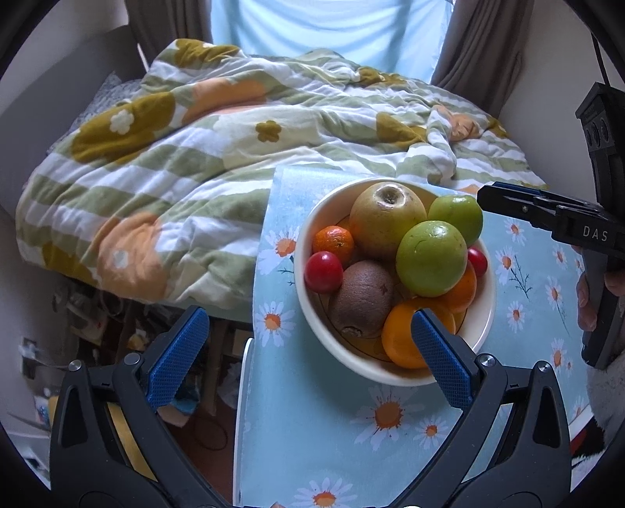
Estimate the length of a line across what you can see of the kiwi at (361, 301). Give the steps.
True span: about 6.2 cm
Edges: (346, 336), (378, 263)
Span in pixels = sqrt((378 - 346)^2 + (336 - 263)^2) = 80 px
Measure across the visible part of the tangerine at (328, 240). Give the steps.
True span: about 3.5 cm
Edges: (315, 234), (353, 251)
Span in pixels = sqrt((353 - 315)^2 + (251 - 234)^2) = 42 px
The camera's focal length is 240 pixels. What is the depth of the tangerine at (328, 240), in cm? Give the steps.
Depth = focal length * true span / span in pixels = 240 * 3.5 / 42 = 20.0 cm
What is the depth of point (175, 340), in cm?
7.8
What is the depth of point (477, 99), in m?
1.00
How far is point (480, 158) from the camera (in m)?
0.67
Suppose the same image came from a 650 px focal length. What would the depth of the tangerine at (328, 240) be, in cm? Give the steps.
Depth = focal length * true span / span in pixels = 650 * 3.5 / 42 = 54.2 cm
